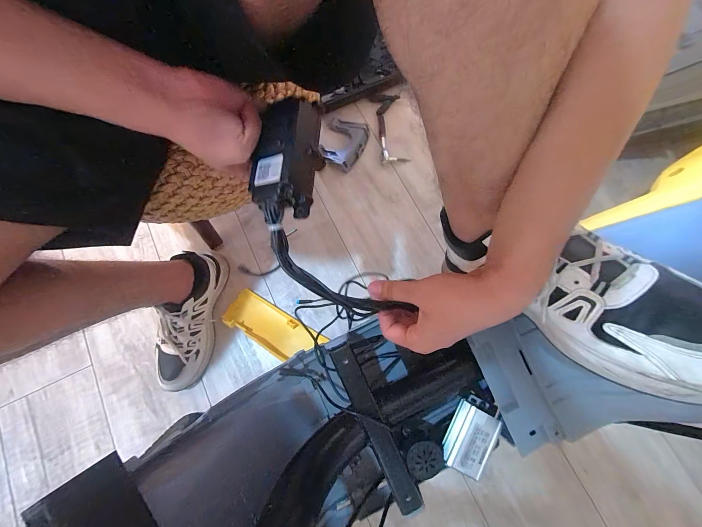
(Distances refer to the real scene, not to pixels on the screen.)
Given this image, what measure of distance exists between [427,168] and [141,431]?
0.847 metres

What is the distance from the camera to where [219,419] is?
1.129 ft

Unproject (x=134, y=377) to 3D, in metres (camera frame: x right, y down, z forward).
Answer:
(-0.454, 0.238, 0.621)

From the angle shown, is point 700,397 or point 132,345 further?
point 132,345

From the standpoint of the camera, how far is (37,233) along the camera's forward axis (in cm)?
30.6

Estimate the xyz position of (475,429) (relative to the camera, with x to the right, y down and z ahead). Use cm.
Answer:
(16.5, 21.9, 39.1)

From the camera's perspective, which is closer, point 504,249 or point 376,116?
point 504,249

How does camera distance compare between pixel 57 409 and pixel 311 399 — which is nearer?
pixel 311 399

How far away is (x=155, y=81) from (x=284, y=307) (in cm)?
47.8

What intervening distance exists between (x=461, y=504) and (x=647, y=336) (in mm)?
528

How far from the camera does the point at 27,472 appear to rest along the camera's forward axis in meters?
0.574

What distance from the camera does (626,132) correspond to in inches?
7.63

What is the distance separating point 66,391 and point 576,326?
34.87 inches

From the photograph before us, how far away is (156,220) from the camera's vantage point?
46.1cm

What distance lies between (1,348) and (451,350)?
545mm

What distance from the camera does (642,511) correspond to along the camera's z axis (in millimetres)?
555

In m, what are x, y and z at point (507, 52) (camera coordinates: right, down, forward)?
(0.083, -0.111, 0.156)

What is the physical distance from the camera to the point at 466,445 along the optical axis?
1.268 ft

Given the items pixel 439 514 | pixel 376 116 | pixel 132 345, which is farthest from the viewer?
pixel 376 116

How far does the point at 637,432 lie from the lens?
22.69 inches

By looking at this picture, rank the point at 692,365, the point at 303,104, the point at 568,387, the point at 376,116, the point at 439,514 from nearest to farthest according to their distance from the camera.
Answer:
the point at 692,365 < the point at 303,104 < the point at 568,387 < the point at 439,514 < the point at 376,116

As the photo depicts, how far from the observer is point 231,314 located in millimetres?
637

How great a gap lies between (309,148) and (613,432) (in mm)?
777
